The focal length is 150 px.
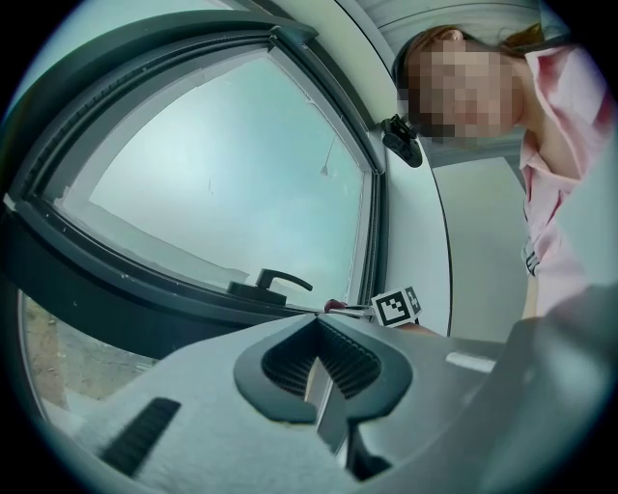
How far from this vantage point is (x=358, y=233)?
629mm

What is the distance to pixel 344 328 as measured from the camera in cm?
8.4

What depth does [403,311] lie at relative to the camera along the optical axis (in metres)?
0.223

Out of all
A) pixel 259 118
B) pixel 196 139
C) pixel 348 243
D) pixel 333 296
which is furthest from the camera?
pixel 348 243

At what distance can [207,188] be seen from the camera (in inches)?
8.62

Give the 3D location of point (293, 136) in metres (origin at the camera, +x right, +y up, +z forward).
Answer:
(-0.059, 0.327, 0.382)

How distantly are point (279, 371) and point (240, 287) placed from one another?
184 millimetres

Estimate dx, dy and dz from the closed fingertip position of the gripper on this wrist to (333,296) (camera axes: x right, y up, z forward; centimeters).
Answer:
(6.4, -12.6, 37.0)

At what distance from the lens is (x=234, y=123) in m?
0.249

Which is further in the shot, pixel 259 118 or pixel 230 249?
pixel 259 118

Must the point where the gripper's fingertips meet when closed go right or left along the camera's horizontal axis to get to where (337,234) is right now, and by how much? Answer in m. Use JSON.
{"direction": "right", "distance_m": 0.081}

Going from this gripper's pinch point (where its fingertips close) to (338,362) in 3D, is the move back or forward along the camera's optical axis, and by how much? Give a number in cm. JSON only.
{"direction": "back", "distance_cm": 2.8}

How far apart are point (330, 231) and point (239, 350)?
449mm

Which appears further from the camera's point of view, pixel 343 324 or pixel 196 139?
pixel 196 139

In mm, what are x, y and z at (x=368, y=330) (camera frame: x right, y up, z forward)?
(34, -53, 79)

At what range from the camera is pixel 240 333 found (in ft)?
0.251

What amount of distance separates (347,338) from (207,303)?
175 millimetres

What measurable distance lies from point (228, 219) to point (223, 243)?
46 mm

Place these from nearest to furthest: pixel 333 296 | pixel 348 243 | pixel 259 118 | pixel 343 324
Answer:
pixel 343 324
pixel 259 118
pixel 333 296
pixel 348 243

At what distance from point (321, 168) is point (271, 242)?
32.6cm

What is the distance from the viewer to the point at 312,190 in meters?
0.429

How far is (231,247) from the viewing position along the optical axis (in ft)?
0.818

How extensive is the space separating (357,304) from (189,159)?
621mm

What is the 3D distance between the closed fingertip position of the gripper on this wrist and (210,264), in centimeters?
21.3

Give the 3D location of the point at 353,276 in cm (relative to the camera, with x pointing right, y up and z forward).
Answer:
(16.5, -12.9, 56.5)

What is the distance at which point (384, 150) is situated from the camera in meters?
0.832

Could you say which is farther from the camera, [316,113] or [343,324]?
[316,113]
